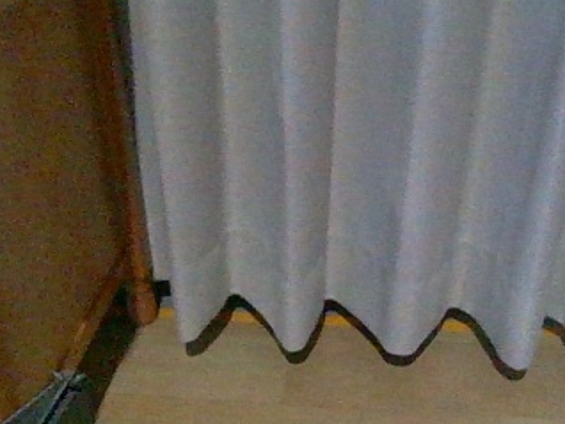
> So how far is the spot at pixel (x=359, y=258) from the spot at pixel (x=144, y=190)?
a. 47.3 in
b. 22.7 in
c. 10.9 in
c
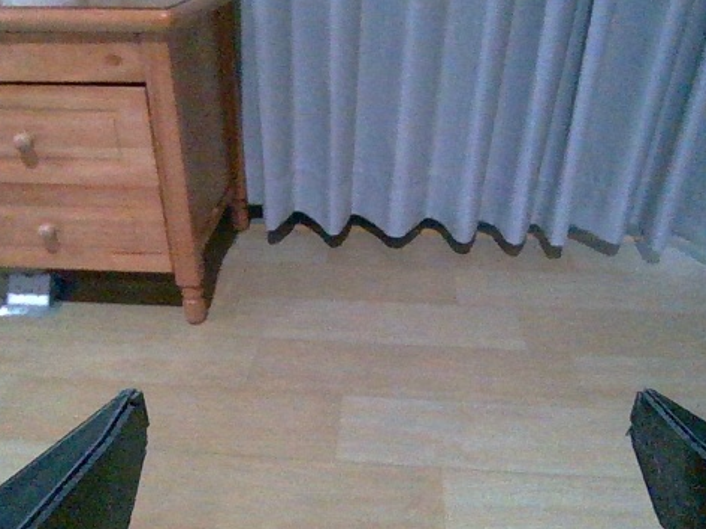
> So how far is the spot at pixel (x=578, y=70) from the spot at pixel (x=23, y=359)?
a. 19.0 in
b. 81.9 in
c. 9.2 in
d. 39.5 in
d
